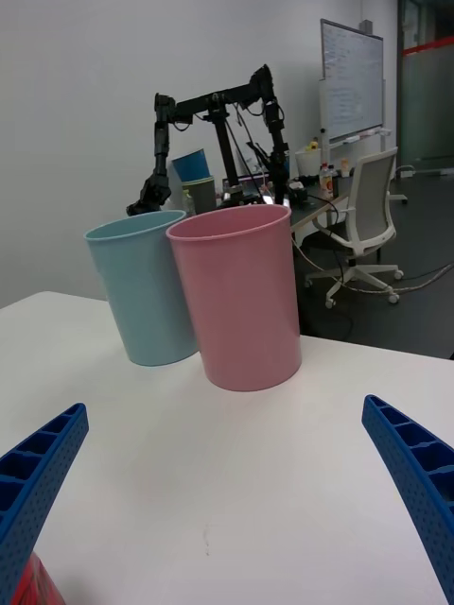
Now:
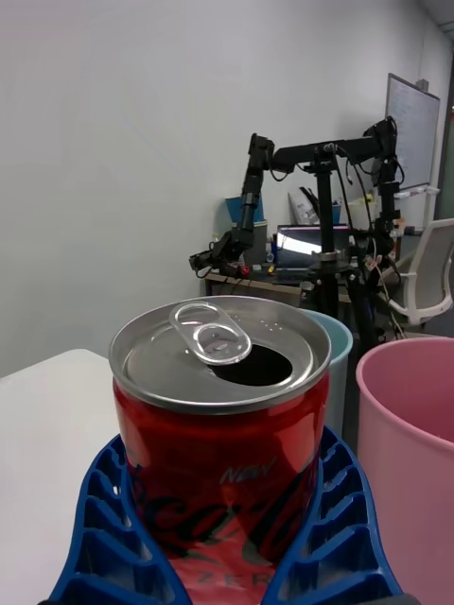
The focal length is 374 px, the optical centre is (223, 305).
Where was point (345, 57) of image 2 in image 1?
[277, 7]
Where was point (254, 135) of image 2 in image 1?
[157, 95]
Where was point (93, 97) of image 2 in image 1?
[28, 78]
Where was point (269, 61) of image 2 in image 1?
[197, 22]
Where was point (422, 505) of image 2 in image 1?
[193, 282]
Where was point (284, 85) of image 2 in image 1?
[216, 44]
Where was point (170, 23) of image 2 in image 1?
out of view
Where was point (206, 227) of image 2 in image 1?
hidden
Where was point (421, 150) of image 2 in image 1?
[368, 93]
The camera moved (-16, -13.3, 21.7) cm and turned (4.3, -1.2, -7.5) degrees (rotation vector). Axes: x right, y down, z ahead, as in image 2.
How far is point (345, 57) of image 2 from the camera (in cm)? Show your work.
In image 1: (277, 7)
Lens distortion: too large to triangulate
Estimated depth ≈ 280.2 cm
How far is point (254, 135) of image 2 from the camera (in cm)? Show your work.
In image 1: (157, 95)
Lens distortion: small
Corrected for the turn = (157, 95) rotated by (-4.3, 1.2, 7.5) degrees = (192, 125)
Shift in x = 192 - 254 = -62 px
Pixels from centre = 192 - 223 = -31 px
Depth = (focal length · move right - pixels from centre · move ahead) / shift = (374 · (-16) - (-31) · 21.7) / (-62) = (-5984 - (-672.7)) / (-62) = -5311.3 / (-62) = 85.7 cm
